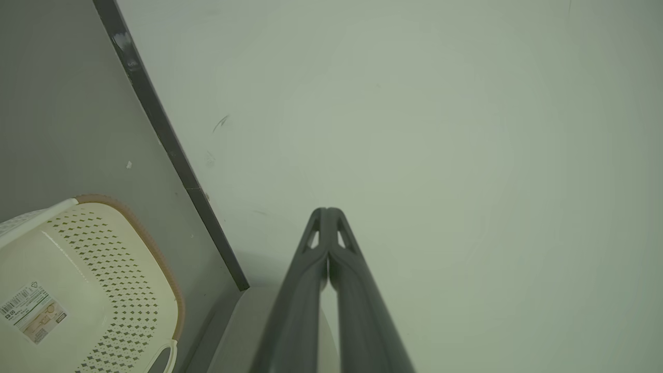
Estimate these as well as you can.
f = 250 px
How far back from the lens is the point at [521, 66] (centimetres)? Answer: 42.4 centimetres
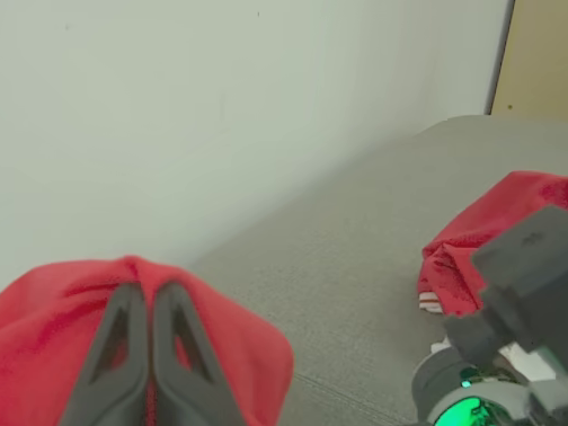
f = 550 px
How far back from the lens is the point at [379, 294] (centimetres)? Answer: 52.7 centimetres
